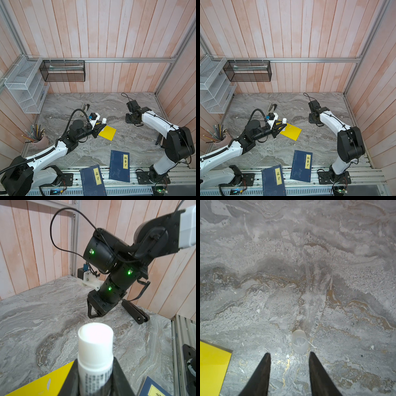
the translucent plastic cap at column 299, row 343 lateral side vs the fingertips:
Right
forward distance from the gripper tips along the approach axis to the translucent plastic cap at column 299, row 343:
67 mm
